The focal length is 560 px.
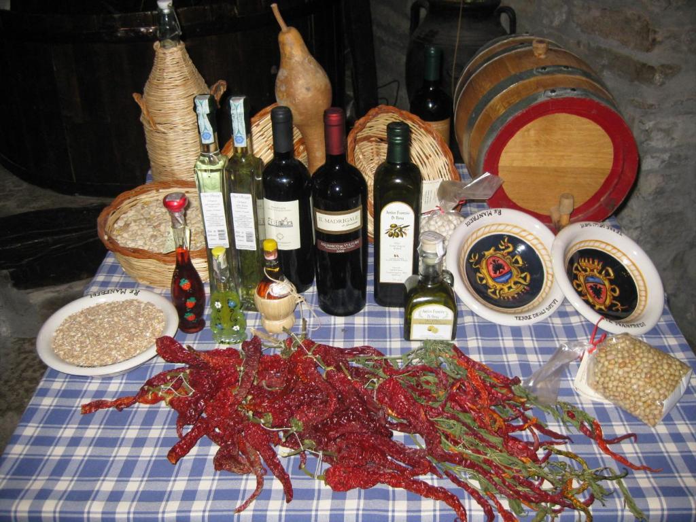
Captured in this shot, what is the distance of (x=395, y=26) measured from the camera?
3.72 m

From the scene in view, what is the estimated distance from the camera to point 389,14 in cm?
376

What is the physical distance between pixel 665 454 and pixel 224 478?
0.76m

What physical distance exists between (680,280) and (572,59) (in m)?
1.08

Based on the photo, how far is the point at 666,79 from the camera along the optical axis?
1.82 m

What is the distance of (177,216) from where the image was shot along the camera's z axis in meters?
1.12

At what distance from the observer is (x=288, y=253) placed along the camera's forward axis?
1.28m

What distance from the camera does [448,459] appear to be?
924 mm

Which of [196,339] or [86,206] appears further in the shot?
[86,206]

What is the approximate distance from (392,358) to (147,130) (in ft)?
3.47

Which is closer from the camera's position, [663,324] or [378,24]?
[663,324]

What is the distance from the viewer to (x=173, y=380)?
3.52 feet

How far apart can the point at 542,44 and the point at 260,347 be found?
1.17 metres

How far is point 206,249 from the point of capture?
1249 mm

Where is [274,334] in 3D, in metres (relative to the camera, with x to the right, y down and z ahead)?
(-0.16, 0.16, 1.24)

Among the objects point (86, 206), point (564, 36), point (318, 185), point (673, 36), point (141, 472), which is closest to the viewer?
point (141, 472)

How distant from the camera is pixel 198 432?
97cm

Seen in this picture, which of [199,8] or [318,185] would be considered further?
[199,8]

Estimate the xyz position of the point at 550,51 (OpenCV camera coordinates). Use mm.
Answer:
(593, -615, 1645)

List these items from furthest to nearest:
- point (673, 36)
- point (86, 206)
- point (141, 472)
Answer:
point (86, 206) → point (673, 36) → point (141, 472)

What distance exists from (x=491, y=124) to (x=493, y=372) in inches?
28.1

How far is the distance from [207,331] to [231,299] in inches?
5.5

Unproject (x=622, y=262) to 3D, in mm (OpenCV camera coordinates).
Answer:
(609, 2, 1246)
